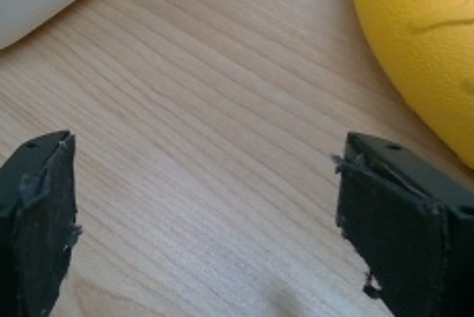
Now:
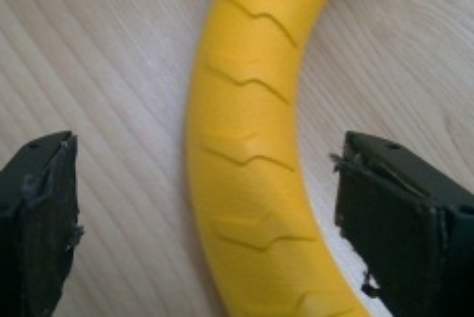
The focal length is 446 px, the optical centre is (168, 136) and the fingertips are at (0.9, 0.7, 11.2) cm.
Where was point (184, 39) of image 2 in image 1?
[324, 10]
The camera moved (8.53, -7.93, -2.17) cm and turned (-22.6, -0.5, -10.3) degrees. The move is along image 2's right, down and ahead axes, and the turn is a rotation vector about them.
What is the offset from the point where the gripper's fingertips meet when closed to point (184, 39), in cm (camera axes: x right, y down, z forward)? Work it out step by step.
Same point in image 1: (324, 10)
Lens distortion: small
With the camera's turn undone = (324, 10) rotated by (22.6, 0.5, 10.3) degrees = (404, -176)
Disparity in x = 404 - 184 = 220 px
Pixels from centre = 404 - 168 = 236 px
Depth = (focal length * move right - pixels from centre * move ahead) / disparity = (446 * 8.53 - 236 * (-2.17)) / 220 = (3804.38 - (-512.12)) / 220 = 4316.5 / 220 = 19.6 cm
Right of the camera = (x - centre x) * depth / focal length = (184 - 168) * 19.6 / 446 = 0.7 cm
Down from the camera = (y - centre y) * depth / focal length = (39 - 136) * 19.6 / 446 = -4.3 cm
Offset = (right, down, depth) - fingertips = (0.7, -4.3, 19.6) - (0.9, 0.7, 11.2) = (-0.2, -5.0, 8.4) cm
Between the fingers? no
